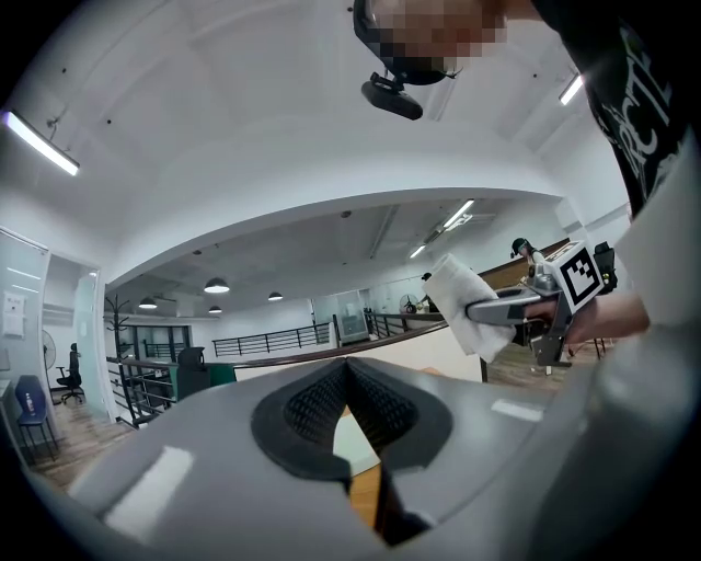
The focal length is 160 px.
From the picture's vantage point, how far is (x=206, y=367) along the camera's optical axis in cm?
90.2

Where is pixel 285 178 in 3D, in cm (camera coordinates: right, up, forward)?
(-60.9, 95.6, 134.9)

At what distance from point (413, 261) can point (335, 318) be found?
3.907 m

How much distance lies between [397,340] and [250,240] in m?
4.227

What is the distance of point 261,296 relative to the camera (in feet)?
19.955

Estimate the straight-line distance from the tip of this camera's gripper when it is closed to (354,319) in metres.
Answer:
6.301

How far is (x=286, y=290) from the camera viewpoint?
6.168 m

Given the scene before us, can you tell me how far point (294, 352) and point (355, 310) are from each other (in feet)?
9.992

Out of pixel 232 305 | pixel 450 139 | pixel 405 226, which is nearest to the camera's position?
pixel 450 139

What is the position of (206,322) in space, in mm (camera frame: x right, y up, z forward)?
(-6375, -1903, 5848)

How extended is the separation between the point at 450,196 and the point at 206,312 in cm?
816.8

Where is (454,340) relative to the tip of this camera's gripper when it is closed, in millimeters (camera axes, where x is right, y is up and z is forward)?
(752, -390, 949)

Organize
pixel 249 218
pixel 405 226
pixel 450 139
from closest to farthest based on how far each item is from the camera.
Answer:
pixel 249 218
pixel 450 139
pixel 405 226

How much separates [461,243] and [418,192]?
5.405m

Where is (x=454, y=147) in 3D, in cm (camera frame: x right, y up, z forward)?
(125.5, 160.9, 148.6)

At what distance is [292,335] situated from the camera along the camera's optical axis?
6.315 metres

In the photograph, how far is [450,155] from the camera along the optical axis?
1463 millimetres

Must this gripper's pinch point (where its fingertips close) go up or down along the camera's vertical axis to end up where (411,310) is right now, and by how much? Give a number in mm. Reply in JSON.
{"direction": "down", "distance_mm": 512}

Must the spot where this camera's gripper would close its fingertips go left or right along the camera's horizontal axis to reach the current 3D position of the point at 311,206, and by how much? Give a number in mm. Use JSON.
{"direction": "left", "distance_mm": 342}

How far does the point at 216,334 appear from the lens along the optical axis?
5875 mm

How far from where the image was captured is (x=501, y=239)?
12.685 feet

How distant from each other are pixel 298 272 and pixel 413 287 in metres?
4.605

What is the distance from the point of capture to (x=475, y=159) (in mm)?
1480

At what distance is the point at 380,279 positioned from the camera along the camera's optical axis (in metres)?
6.424

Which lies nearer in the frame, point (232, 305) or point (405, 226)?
point (405, 226)

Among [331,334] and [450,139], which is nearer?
[450,139]

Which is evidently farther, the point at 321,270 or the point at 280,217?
the point at 321,270
